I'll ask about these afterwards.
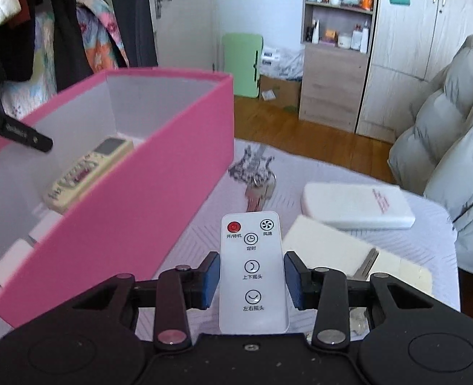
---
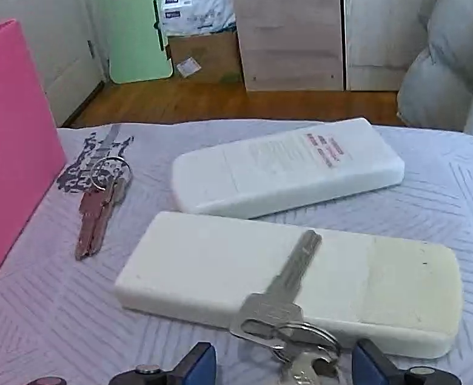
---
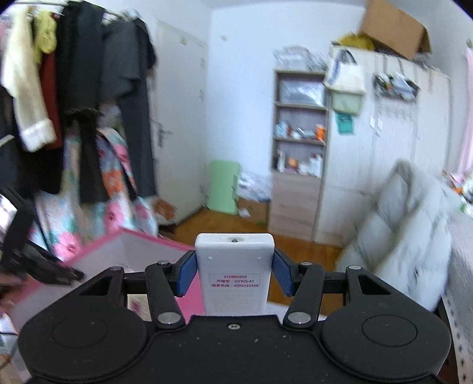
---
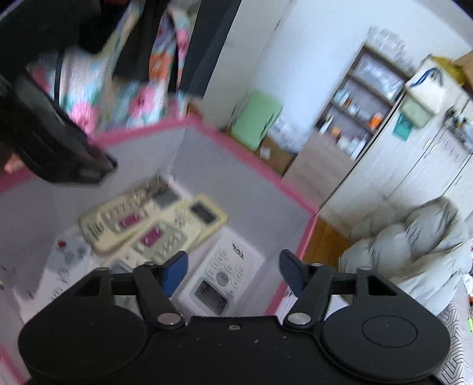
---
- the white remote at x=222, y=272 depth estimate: 25.8 centimeters
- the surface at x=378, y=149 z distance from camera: 141.9 centimeters
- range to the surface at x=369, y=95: 143.5 centimeters
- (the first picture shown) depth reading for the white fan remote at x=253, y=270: 12.9 centimeters
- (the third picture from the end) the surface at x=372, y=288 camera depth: 16.6 centimeters
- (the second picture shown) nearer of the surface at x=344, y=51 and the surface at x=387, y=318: the surface at x=387, y=318
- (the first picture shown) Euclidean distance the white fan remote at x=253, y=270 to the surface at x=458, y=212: 68.5 centimeters
